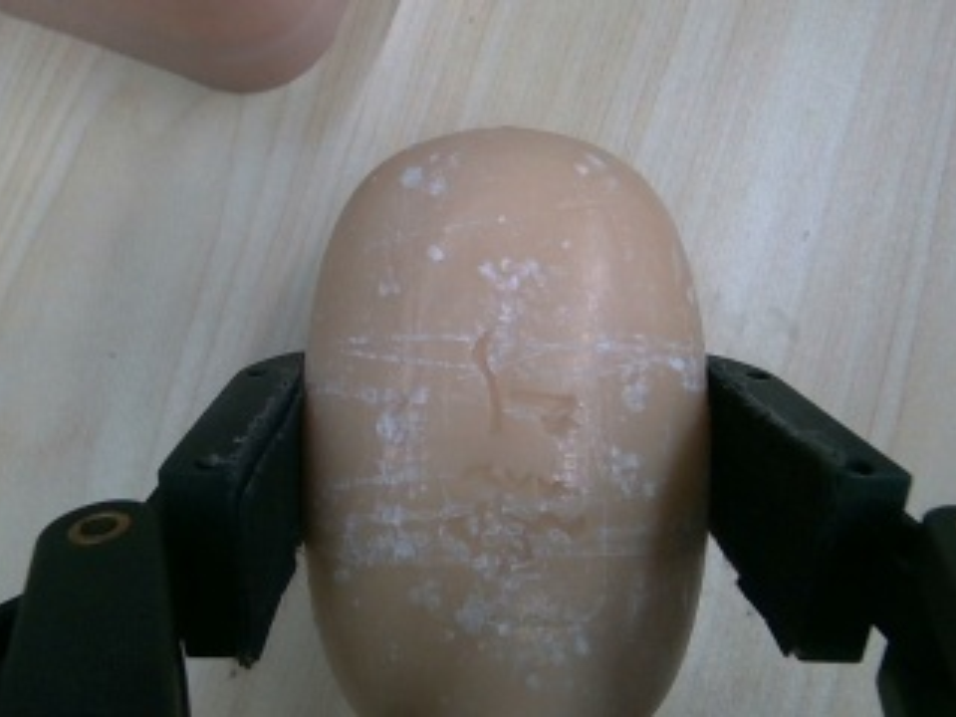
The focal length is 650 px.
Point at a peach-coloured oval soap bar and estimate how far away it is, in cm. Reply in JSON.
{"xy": [506, 365], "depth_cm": 7.5}
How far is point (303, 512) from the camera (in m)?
0.085
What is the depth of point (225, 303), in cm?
13.6
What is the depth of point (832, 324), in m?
0.137
